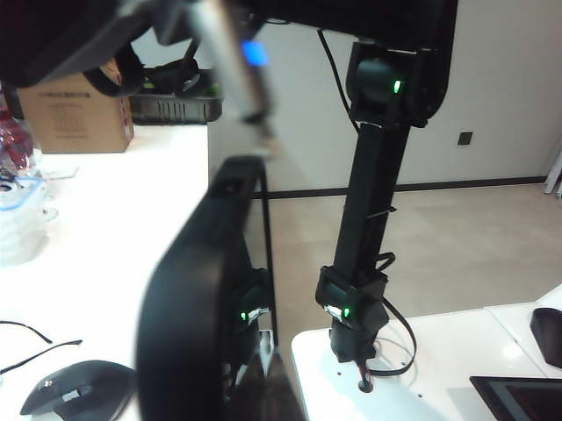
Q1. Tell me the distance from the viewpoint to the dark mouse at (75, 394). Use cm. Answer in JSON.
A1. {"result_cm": 45}

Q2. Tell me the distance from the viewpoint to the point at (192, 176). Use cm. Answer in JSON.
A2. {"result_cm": 107}

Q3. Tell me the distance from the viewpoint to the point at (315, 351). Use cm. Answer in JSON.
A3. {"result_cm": 57}

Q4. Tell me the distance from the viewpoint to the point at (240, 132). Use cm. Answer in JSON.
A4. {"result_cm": 235}

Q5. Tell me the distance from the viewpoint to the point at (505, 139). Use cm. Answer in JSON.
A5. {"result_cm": 257}

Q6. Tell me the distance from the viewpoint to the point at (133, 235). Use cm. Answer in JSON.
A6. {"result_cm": 81}

